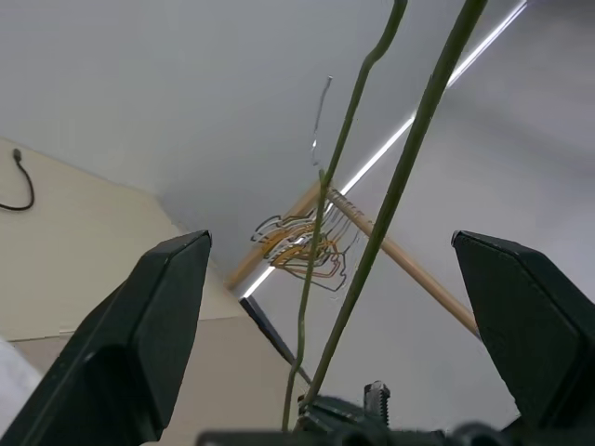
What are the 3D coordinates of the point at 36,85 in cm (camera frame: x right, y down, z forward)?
(-38.6, -20.4, 53.2)

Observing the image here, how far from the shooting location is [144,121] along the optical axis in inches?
27.45

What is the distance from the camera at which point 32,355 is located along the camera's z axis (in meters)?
0.310

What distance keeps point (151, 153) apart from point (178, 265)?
0.754 m

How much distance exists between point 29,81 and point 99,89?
0.326ft

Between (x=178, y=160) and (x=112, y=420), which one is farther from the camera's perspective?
(x=178, y=160)

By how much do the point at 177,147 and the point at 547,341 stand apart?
2.686 ft

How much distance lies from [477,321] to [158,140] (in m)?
0.764

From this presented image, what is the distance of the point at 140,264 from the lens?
0.077m

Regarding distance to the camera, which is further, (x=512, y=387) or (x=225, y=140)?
(x=225, y=140)

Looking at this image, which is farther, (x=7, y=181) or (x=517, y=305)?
(x=7, y=181)

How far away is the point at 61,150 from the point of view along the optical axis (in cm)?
62.2

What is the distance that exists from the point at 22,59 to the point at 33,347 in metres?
0.410

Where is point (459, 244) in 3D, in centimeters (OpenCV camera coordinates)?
(4.6, 0.6, 10.3)

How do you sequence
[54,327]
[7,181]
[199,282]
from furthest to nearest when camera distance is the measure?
[7,181] > [54,327] > [199,282]

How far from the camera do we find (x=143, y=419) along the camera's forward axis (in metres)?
0.069

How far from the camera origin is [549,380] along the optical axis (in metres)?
0.067

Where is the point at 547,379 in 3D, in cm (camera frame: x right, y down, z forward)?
(4.7, 2.9, 6.8)

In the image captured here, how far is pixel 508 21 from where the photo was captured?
1.264m

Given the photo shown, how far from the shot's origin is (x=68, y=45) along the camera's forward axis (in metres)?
0.524

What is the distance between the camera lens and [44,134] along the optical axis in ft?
1.913

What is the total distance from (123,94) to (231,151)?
33.6cm

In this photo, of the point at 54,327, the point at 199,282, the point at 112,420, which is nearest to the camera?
the point at 112,420
